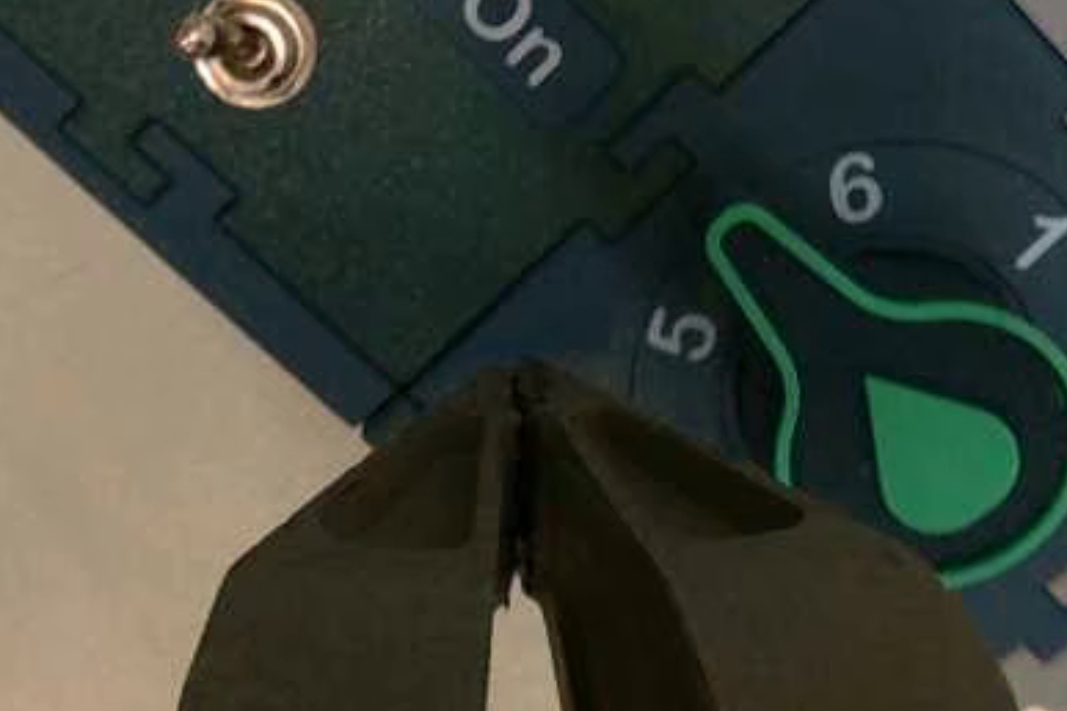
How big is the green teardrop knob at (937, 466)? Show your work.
Actual size ≈ 2.0 cm
Edges: (874, 447), (1013, 489)
Size in the image = √((1013 - 874)² + (489 - 447)²) = 145 px
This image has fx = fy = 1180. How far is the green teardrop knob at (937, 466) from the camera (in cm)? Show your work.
Depth = focal length · actual size / size in the image = 1180 · 2.0 / 145 = 16.3 cm
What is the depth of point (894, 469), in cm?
15.3
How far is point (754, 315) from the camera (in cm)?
14.8
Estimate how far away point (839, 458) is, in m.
0.154
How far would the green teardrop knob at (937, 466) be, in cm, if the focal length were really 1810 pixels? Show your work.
Depth = focal length · actual size / size in the image = 1810 · 2.0 / 145 = 25.0 cm
